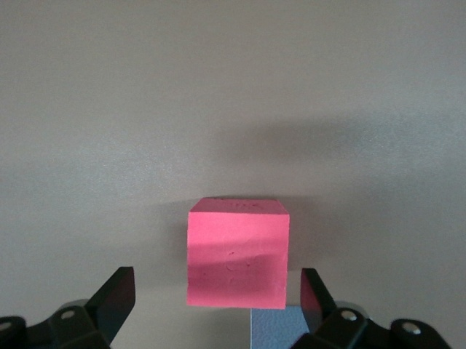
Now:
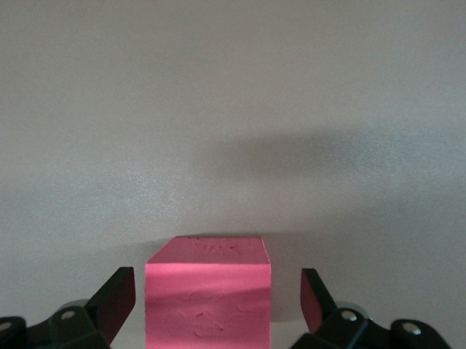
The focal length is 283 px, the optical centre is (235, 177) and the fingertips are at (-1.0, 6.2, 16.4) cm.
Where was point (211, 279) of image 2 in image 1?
[241, 225]
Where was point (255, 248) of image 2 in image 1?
[274, 205]
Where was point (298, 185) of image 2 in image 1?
[308, 159]
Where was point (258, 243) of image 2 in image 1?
[276, 203]
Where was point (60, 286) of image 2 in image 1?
[104, 237]
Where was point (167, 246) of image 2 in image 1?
[200, 203]
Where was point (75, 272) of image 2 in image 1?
[116, 225]
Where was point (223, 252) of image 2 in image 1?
[248, 207]
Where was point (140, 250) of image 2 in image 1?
[173, 208]
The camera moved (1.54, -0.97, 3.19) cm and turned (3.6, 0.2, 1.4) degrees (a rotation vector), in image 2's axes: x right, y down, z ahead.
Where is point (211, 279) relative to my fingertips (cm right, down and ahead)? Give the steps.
Match in image 1: (241, 225)
Lens distortion: small
With the camera's turn undone = (241, 225) rotated by (-3.6, -0.2, -1.4) degrees = (241, 243)
Parallax in y = 243 − 279 = -36 px
Pixels from centre = 243 − 177 = 66 px
Depth = (focal length × move down − pixels from centre × move ahead) ÷ parallax = (283 × (-0.97) − 66 × 3.19) ÷ (-36) = (-274.51 − 210.54) ÷ (-36) = -485.05 ÷ (-36) = 13.5 cm
Right of the camera = (x − centre x) × depth ÷ focal length = (211 − 235) × 13.5 ÷ 283 = -1.1 cm
Down from the camera = (y − centre y) × depth ÷ focal length = (279 − 177) × 13.5 ÷ 283 = 4.9 cm
Offset = (right, down, depth) − fingertips = (-1.1, 4.9, 13.5) − (-1.0, 6.2, 16.4) = (-0.1, -1.3, -2.9) cm
Between the fingers? maybe
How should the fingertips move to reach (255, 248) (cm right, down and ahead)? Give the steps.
Match in image 1: (274, 205)
Lens distortion: small
With the camera's turn undone = (274, 205) rotated by (-3.6, -0.2, -1.4) degrees = (274, 222)
Parallax in y = 222 − 248 = -26 px
Pixels from centre = 222 − 177 = 45 px
Depth = (focal length × move down − pixels from centre × move ahead) ÷ parallax = (283 × (-0.97) − 45 × 3.19) ÷ (-26) = (-274.51 − 143.55) ÷ (-26) = -418.06 ÷ (-26) = 16.1 cm
Right of the camera = (x − centre x) × depth ÷ focal length = (255 − 235) × 16.1 ÷ 283 = 1.1 cm
Down from the camera = (y − centre y) × depth ÷ focal length = (248 − 177) × 16.1 ÷ 283 = 4.0 cm
Offset = (right, down, depth) − fingertips = (1.1, 4.0, 16.1) − (-1.0, 6.2, 16.4) = (2.1, -2.2, -0.3) cm
Between the fingers? no
